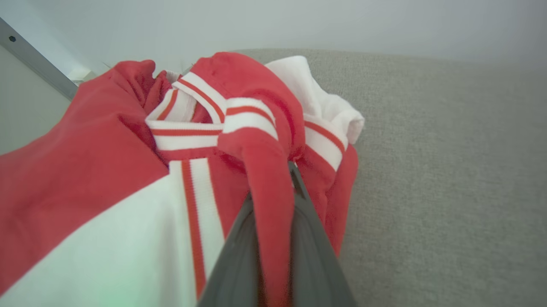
Tell me the distance between the camera and the point at [480, 154]. Reply in plain English. -> The z-distance from the camera to the point at [480, 154] is 13.2 cm.
Give the depth of the point at [417, 147] relative to the camera. Reply in plain English. -> Looking through the camera, the point at [417, 147] is about 13.7 cm away.
If you measured straight from the point at [407, 155] to the point at [465, 116] with a ruler, what would you get? Reply in plain English. -> distance from the point at [407, 155] to the point at [465, 116] is roughly 6.6 cm
Where along the depth axis is the point at [55, 43], counting from the camera? Reply in plain English. -> From the look of it, the point at [55, 43] is 47.4 cm from the camera.
Give me the direct distance from the point at [441, 264] to the point at [480, 154]. Reply in plain English. -> distance from the point at [441, 264] to the point at [480, 154] is roughly 8.2 cm
Which one is more in the foreground, the point at [465, 260] or the point at [407, 155]? Reply in plain English. -> Between the point at [407, 155] and the point at [465, 260], the nearer to the camera turns out to be the point at [465, 260].
